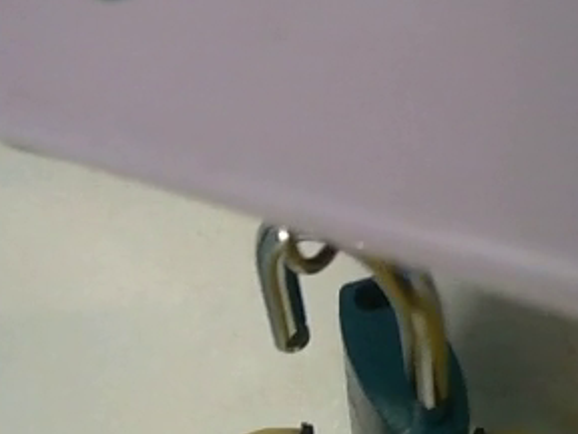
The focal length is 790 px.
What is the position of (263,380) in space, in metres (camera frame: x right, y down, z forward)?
(-0.004, 0.028, 0.137)

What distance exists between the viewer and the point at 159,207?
0.16m

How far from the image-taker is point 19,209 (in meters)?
0.20

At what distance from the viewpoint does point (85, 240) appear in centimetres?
17.8

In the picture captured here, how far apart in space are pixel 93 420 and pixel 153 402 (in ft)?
0.07

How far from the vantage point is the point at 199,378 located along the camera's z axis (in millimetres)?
149

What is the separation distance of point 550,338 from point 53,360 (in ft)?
0.40

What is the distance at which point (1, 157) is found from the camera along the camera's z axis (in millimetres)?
209

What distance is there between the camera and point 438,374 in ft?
0.27

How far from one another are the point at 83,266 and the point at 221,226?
46 mm

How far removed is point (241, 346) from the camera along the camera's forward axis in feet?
0.46

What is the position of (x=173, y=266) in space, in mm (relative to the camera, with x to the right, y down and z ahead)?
(-22, 9, 156)

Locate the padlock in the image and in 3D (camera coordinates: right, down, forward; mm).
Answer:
(398,406), at (12, 21, 86)

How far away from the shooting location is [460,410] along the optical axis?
8.6cm
